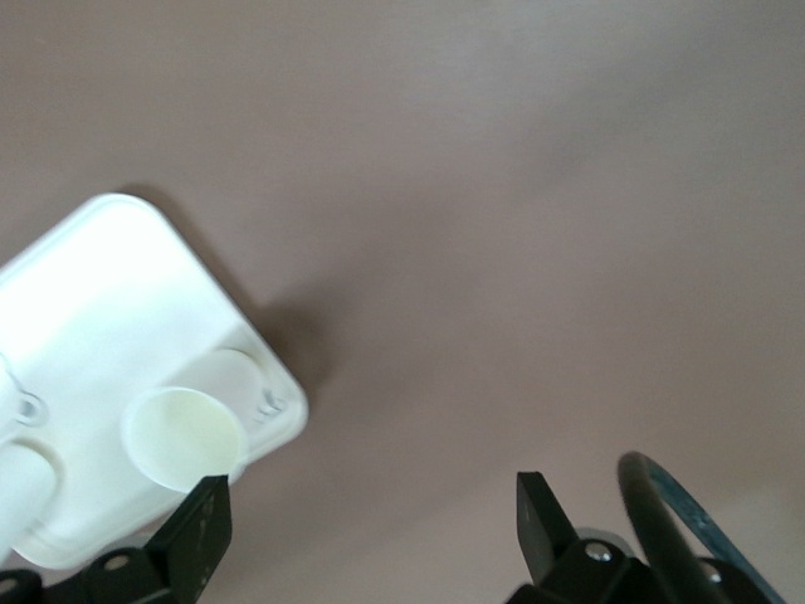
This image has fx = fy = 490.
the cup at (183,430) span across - 95 millimeters
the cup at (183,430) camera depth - 307 millimeters
